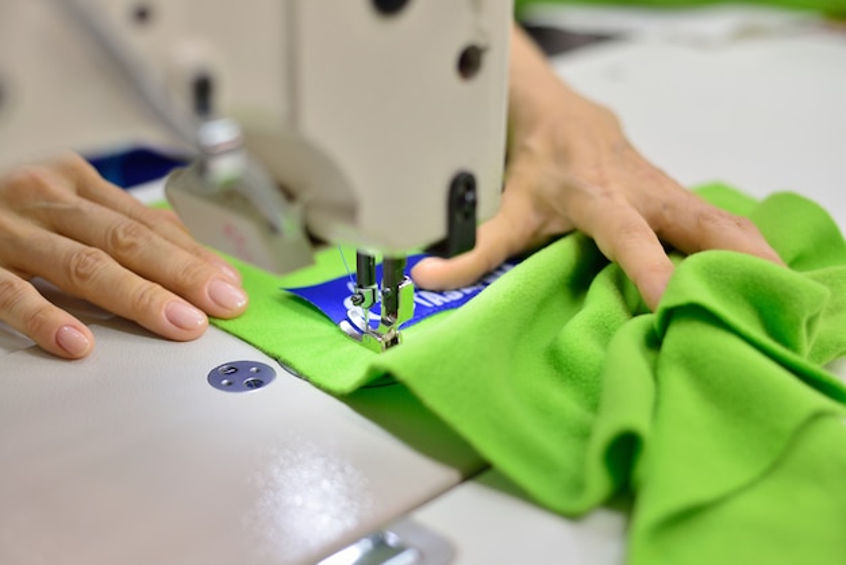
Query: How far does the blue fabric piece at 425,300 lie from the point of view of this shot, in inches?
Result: About 23.9 inches
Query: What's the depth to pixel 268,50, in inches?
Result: About 18.3 inches
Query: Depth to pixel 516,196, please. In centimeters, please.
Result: About 66.0 centimeters
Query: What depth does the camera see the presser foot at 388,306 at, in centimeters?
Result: About 56.3 centimeters
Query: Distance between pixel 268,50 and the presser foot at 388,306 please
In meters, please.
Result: About 0.129 meters
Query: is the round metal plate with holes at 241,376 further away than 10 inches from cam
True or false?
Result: True
